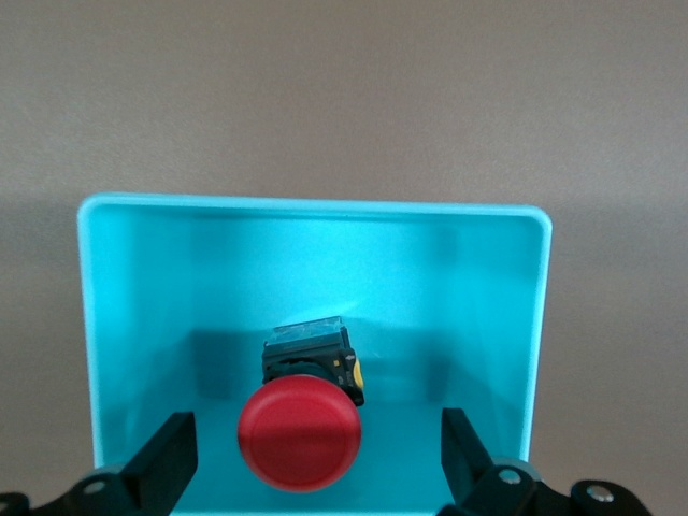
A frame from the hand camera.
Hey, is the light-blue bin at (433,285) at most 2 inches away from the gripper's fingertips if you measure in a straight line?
no
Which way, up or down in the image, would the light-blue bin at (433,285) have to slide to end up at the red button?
down
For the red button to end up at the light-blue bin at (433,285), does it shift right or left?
right
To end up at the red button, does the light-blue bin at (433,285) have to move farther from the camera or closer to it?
closer
